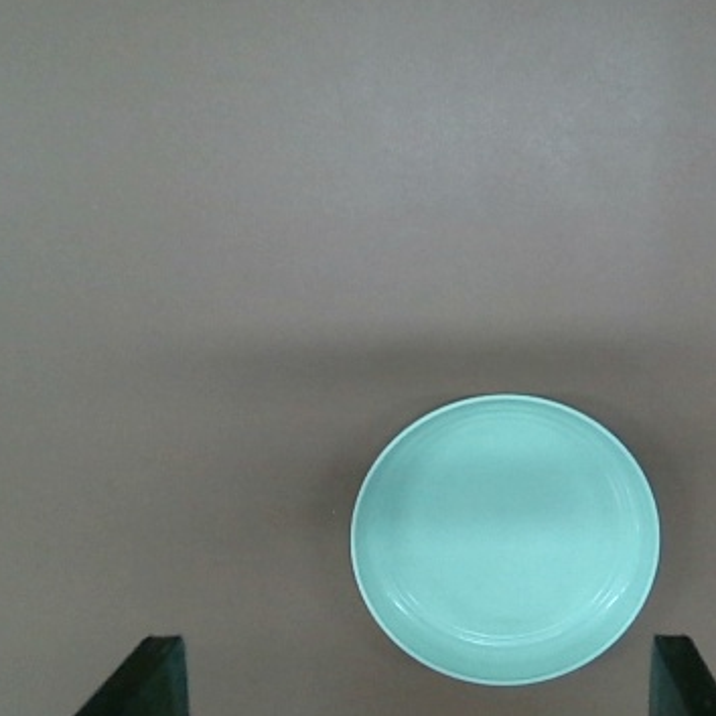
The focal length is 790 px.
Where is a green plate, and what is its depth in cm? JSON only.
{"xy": [508, 518], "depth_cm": 52.3}
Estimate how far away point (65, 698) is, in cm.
55.3
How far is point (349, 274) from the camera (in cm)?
50.1
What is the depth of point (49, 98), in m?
0.482
